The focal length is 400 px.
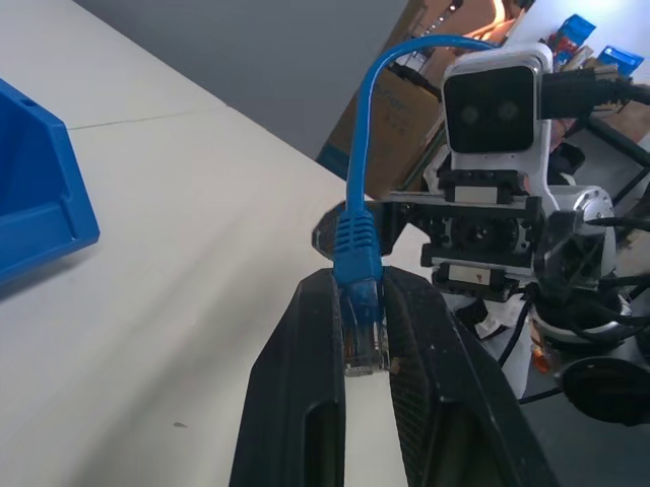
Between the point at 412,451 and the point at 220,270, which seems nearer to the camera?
the point at 412,451

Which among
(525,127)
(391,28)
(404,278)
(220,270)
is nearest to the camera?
(404,278)

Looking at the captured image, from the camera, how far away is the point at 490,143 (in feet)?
0.614

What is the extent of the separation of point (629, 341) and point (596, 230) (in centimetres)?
12.6

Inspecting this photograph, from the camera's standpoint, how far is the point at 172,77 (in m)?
0.615

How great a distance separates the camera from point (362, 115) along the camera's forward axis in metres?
0.132

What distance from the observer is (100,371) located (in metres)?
0.200

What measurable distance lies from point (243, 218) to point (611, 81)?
309 millimetres

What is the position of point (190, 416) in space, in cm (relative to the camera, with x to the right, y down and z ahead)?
(-7.0, 9.0, 20.8)

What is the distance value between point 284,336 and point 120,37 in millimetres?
728

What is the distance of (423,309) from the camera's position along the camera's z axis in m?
0.075

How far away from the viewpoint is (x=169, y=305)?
25.9 centimetres

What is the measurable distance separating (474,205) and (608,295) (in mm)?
162

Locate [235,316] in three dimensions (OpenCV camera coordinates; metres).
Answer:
(-0.064, 0.050, 0.285)

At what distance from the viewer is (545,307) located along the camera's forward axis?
288 mm

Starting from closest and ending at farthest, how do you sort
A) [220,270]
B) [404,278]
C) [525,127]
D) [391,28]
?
[404,278] < [525,127] < [220,270] < [391,28]

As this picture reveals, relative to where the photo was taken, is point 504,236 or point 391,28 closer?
point 504,236

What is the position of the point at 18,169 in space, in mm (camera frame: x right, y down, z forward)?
(-166, -41, 214)

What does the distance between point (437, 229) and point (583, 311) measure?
0.501 ft

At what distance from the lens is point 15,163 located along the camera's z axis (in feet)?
0.702

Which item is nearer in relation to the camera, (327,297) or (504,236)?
(327,297)

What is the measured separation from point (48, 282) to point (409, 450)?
0.225 meters

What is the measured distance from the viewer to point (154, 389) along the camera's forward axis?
0.687 feet
